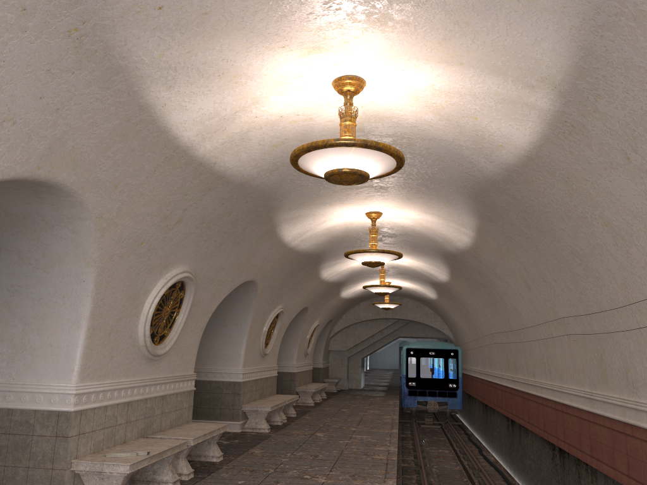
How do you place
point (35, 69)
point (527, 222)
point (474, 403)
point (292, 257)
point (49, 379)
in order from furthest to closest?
point (474, 403), point (292, 257), point (527, 222), point (49, 379), point (35, 69)

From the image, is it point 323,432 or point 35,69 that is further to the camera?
point 323,432

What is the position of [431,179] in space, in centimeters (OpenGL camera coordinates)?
(142, 84, -738)

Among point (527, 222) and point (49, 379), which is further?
point (527, 222)

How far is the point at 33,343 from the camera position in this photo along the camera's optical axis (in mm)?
5675

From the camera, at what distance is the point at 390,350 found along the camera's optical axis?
198 feet

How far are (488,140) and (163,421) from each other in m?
5.53

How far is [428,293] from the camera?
1903 cm

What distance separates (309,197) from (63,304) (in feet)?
12.6

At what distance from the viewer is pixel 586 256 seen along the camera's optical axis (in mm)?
6001

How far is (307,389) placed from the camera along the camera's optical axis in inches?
672

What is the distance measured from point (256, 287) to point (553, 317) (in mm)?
5266

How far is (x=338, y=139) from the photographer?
444 cm

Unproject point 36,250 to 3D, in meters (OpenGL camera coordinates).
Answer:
(-2.76, -0.08, -5.39)

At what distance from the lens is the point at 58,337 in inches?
222

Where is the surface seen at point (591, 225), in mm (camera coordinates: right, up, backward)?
(2595, 168, -5421)

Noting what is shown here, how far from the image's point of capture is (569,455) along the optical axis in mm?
8362

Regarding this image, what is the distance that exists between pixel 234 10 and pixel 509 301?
8.17 metres

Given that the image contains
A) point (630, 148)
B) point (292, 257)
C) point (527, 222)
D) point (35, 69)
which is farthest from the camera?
point (292, 257)

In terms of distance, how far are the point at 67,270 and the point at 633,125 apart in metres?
5.02

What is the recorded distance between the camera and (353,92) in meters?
5.01

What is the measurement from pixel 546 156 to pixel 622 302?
1775 mm

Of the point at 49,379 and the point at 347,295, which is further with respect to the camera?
the point at 347,295
